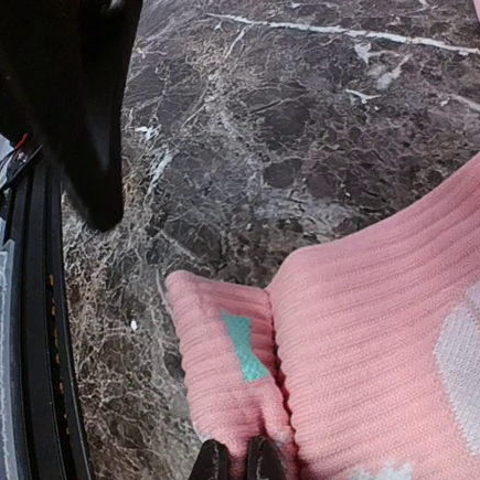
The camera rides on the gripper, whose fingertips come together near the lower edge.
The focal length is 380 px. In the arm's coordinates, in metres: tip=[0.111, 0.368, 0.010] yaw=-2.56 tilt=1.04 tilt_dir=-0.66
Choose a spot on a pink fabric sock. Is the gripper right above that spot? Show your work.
Pink fabric sock: at (414, 359)
Spot straight below the gripper: (237, 457)
Gap right in the image ≈ 0.048 m
Gap up in the image ≈ 0.021 m
Image right, in the arm's axes = (cos(yaw), sin(yaw)) = (cos(-2.56), sin(-2.56)) = (-0.836, -0.549)
Image up, in the arm's axes = (-sin(yaw), cos(yaw)) = (0.549, -0.836)
Move = gap right · image right + gap up · image up = 0.048 · (-0.836, -0.549) + 0.021 · (0.549, -0.836) = (-0.029, -0.044) m
New position = tip + move = (0.111, 0.368) + (-0.029, -0.044) = (0.082, 0.324) m
Length of the move = √((-0.029)² + (-0.044)²) = 0.053 m
Lined up (within 0.02 m)? 0.053 ≥ 0.02, so no
